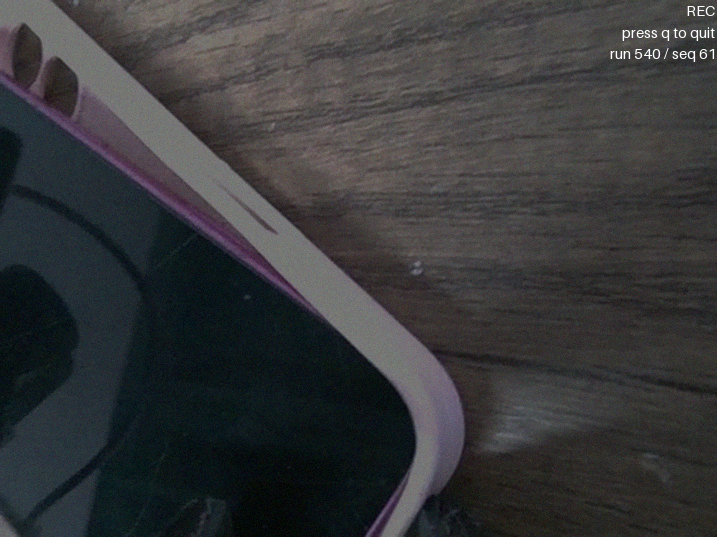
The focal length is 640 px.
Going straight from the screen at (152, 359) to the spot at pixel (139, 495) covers 2.3 centimeters.
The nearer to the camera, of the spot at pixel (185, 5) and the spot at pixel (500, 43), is the spot at pixel (500, 43).
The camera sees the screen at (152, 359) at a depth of 10.3 centimeters.
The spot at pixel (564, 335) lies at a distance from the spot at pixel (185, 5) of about 9.1 centimeters.
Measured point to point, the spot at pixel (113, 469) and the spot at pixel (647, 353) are 8.5 centimeters apart.
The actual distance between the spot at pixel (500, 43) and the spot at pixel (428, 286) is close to 3.4 centimeters.
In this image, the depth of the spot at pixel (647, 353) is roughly 7.9 centimeters.
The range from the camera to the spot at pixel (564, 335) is 8.5 centimeters.
